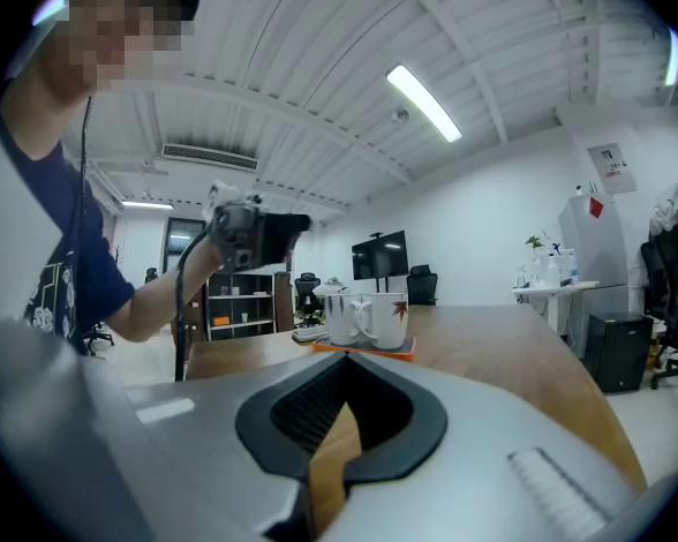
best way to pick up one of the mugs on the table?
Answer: Grip it gently by the handle or around the body, keeping it upright and clear of the mug next to it.
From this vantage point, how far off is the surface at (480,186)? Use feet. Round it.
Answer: 6
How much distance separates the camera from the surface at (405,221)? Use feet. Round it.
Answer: 10
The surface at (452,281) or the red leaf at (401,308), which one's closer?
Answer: red leaf at (401,308)
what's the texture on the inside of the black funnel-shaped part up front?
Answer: It has a fine grid of ridges on its inner surface.
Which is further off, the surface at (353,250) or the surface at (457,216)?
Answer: surface at (353,250)
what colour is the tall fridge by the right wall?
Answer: Light grey
